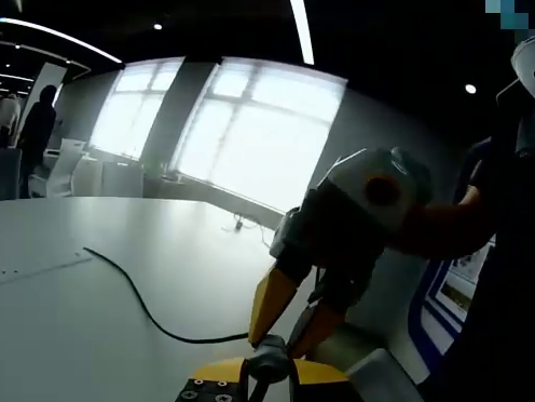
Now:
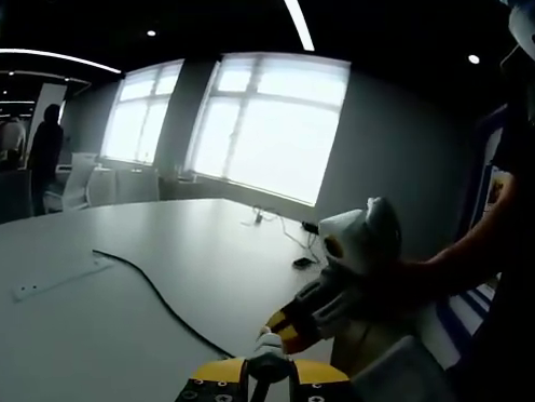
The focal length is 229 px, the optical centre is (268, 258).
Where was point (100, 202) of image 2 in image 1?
[84, 192]
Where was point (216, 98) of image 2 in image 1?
[210, 101]
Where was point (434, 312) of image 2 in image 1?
[406, 329]
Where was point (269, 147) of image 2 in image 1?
[256, 155]
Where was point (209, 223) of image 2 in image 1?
[190, 225]
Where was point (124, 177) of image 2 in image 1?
[110, 170]
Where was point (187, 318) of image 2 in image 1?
[164, 318]
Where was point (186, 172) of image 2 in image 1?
[171, 171]
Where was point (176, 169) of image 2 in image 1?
[162, 167]
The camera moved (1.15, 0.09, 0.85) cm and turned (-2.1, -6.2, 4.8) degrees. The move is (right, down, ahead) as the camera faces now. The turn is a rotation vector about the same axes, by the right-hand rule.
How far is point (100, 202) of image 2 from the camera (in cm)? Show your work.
In image 1: (84, 192)
Lens distortion: too large to triangulate
Depth: about 270.5 cm
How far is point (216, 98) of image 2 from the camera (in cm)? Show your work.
In image 1: (210, 101)
Lens distortion: too large to triangulate
Depth: about 250.7 cm
